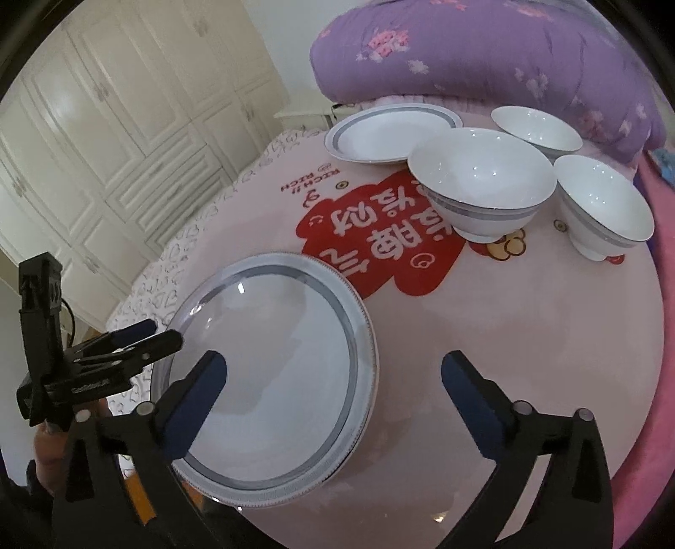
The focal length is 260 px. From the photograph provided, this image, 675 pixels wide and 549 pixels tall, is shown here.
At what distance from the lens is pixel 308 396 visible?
168 mm

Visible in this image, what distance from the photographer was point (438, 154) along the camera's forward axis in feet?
0.66

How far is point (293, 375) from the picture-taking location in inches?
7.19

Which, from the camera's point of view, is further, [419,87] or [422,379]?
[419,87]

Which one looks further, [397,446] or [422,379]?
[422,379]

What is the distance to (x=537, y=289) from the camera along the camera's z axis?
16.0 cm

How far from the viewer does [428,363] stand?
0.16 m

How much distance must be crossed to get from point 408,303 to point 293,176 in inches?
10.50

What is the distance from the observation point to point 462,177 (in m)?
0.21

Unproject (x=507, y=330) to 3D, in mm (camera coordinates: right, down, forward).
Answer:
(127, 39, 154)

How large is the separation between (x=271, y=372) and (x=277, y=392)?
1.8 centimetres

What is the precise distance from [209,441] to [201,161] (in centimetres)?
182.3

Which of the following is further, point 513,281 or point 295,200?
point 295,200

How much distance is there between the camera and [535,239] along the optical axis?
183 mm

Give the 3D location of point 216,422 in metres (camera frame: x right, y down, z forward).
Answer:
(-0.096, 0.120, 0.176)

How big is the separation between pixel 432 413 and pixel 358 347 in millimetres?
68

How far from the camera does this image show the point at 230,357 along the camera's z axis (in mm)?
208
